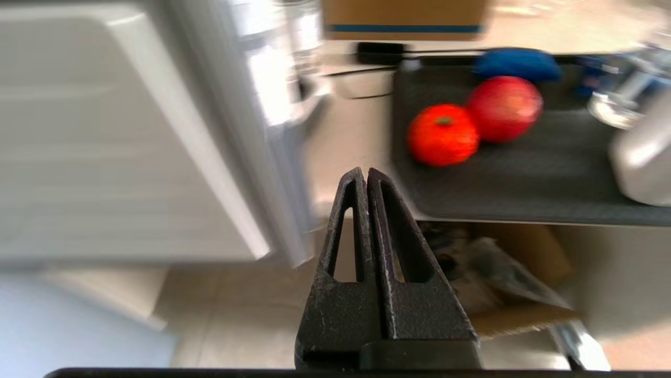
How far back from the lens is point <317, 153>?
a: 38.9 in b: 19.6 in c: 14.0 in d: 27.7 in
b
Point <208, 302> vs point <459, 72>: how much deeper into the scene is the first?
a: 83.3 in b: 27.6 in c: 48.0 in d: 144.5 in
b
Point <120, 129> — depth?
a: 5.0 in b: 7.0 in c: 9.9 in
c
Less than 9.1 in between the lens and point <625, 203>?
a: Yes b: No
b
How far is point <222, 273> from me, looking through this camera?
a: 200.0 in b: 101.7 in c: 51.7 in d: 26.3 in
c
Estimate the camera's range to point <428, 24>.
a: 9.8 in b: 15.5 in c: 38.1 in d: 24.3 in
d
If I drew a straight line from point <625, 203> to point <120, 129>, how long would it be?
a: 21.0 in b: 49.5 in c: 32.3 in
a
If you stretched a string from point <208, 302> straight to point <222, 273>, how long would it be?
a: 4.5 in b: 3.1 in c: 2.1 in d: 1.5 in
a
